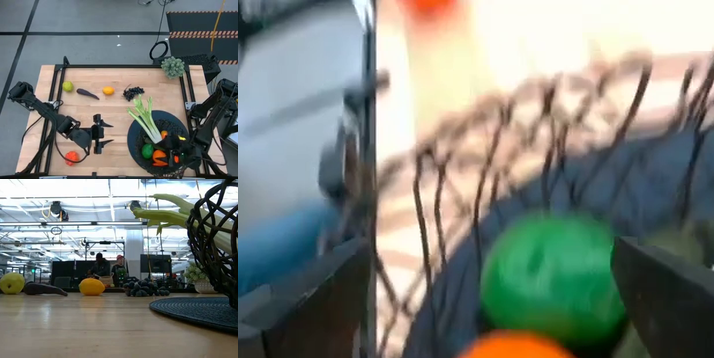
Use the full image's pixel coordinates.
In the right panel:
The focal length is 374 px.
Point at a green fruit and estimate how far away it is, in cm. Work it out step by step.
Location: (552, 275)
Edge pixels: (553, 213), (553, 337)
Size in pixels = 337 − 213 = 124 px
Actual size ≈ 6.0 cm
Distance = focal length × actual size / size in pixels = 374 × 6.0 / 124 = 18.1 cm
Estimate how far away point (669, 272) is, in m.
0.080
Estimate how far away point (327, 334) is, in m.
0.078
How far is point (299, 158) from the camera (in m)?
1.721
